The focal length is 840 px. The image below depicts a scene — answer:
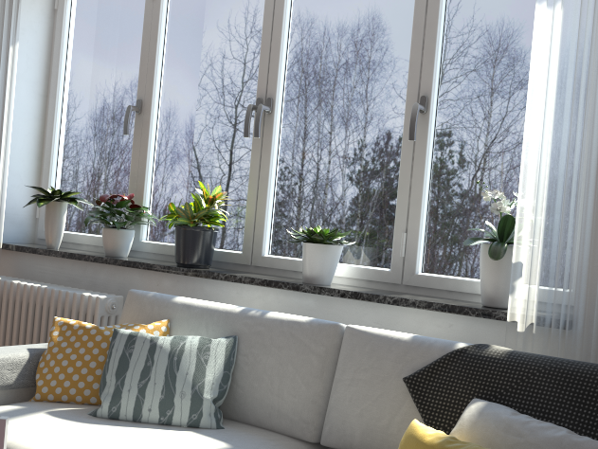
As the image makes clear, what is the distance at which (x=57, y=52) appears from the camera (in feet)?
15.0

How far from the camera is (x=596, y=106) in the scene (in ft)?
8.56

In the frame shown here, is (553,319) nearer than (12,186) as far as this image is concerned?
Yes

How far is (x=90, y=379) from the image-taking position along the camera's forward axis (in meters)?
3.00

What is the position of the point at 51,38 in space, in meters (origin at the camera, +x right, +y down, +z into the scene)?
(-1.34, -1.01, 4.62)

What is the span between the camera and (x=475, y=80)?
10.5ft

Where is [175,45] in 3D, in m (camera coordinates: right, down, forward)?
(-0.60, -0.87, 4.13)

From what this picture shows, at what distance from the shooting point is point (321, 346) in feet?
9.31

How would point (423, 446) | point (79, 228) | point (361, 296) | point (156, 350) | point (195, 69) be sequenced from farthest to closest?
point (79, 228) > point (195, 69) > point (361, 296) > point (156, 350) > point (423, 446)

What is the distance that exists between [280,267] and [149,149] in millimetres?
1000

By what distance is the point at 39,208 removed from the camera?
15.1 feet

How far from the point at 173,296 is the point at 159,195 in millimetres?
960

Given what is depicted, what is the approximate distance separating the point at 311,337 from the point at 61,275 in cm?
176

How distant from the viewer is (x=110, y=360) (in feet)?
9.58

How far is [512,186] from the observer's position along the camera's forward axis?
10.2 ft

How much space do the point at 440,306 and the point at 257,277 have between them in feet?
2.81

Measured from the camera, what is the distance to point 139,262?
379 cm

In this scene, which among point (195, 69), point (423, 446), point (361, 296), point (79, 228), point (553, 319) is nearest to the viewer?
point (423, 446)

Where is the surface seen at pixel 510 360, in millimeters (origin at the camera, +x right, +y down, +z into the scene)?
(625, 402, 2462)

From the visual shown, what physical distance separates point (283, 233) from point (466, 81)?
1037 millimetres

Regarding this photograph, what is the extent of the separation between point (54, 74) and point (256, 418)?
2534mm

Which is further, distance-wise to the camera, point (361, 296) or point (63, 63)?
point (63, 63)

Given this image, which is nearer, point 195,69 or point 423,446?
point 423,446
